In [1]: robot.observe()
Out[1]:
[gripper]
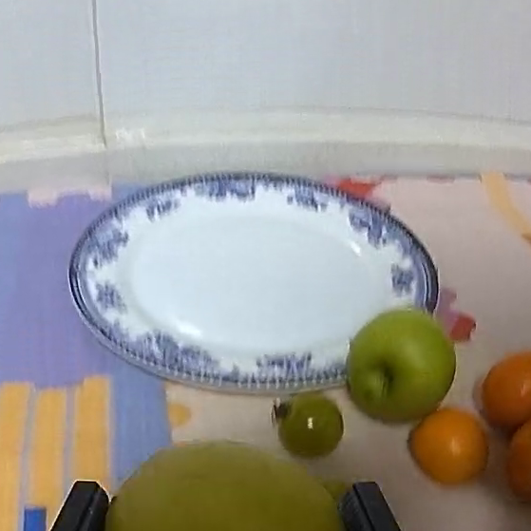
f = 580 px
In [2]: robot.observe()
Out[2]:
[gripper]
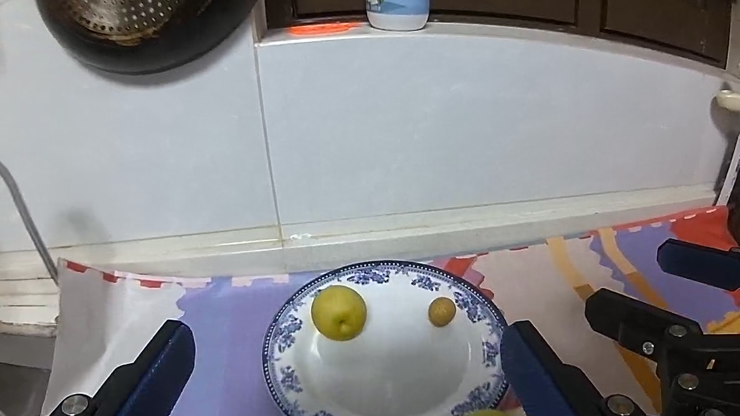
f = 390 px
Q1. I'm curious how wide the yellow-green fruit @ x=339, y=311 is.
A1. 49 millimeters

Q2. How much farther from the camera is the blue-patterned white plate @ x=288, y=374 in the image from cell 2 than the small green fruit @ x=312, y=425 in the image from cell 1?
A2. 64 millimeters

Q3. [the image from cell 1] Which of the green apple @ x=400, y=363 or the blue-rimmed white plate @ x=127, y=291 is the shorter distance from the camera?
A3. the green apple

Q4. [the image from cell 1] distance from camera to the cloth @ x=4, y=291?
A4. 341 millimeters

